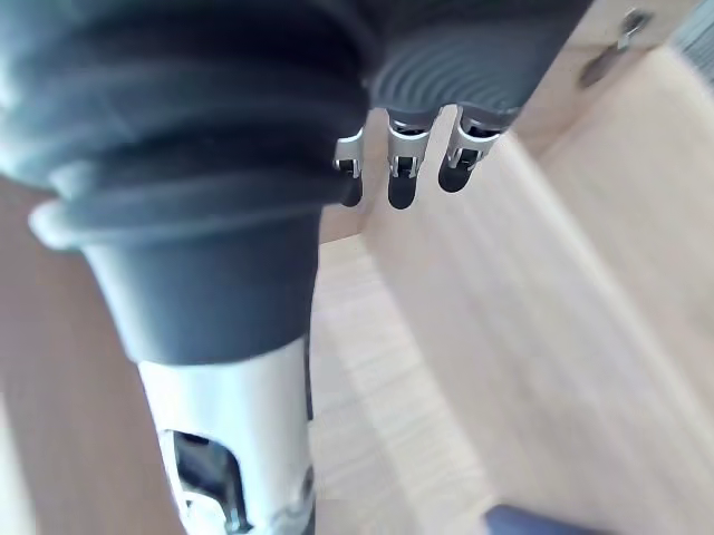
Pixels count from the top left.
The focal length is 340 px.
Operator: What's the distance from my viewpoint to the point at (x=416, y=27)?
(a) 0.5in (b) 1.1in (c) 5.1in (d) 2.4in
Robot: d
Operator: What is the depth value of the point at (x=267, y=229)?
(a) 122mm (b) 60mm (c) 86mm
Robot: b
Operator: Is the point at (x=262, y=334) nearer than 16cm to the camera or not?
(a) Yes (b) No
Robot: a
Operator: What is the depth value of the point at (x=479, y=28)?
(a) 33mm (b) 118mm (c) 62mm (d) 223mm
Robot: c
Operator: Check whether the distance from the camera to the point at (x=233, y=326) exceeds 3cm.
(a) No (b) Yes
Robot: b
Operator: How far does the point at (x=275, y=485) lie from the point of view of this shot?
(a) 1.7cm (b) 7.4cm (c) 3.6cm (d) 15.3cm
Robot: b
